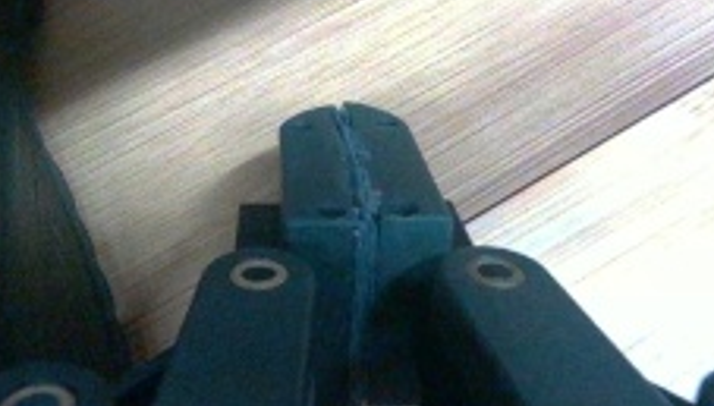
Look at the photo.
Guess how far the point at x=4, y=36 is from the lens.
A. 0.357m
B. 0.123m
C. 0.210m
B
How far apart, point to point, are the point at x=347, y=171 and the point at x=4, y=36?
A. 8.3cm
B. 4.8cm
A
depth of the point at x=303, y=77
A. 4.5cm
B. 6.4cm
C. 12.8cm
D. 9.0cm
C
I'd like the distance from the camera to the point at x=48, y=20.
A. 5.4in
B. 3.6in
A
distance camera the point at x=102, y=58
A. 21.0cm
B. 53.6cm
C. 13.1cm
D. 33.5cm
C
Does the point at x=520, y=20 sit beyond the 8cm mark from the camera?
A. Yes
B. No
A
